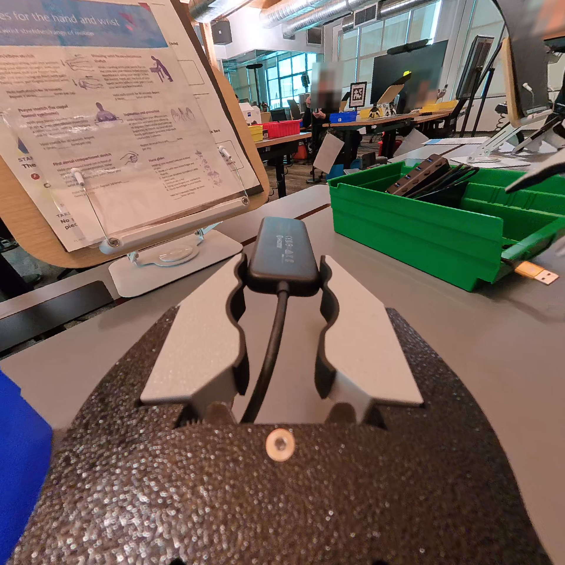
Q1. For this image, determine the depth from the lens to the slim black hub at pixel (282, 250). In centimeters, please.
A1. I'd say 14.4 cm.

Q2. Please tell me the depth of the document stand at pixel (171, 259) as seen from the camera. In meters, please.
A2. Somewhere near 0.440 m.

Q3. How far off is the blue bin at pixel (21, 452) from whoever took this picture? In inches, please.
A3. 6.5 in or so.

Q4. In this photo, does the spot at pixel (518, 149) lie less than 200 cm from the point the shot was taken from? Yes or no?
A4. Yes

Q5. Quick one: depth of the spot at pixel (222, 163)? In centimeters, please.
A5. Around 37.6 cm.

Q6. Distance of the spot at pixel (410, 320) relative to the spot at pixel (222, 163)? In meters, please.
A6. I get 0.353 m.

